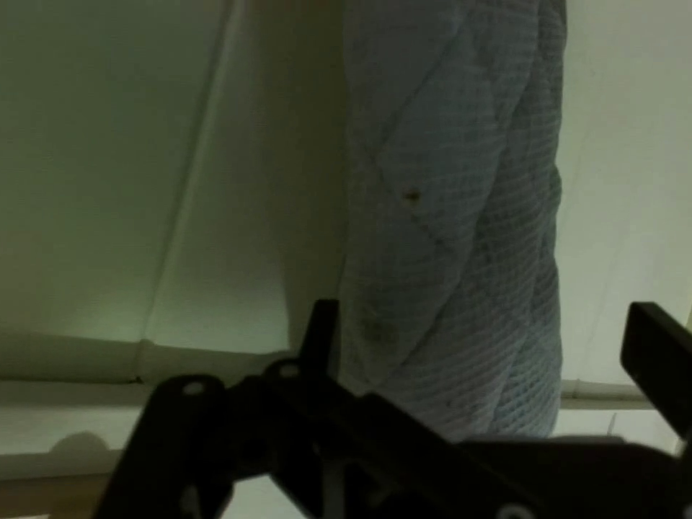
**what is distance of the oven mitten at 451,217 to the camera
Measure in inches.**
6.7

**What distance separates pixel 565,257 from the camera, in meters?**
0.363

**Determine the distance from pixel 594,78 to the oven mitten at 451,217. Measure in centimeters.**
23.6

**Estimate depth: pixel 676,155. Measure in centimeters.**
43.2

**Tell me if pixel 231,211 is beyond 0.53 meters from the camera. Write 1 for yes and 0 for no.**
0

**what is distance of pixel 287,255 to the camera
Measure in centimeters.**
23.1

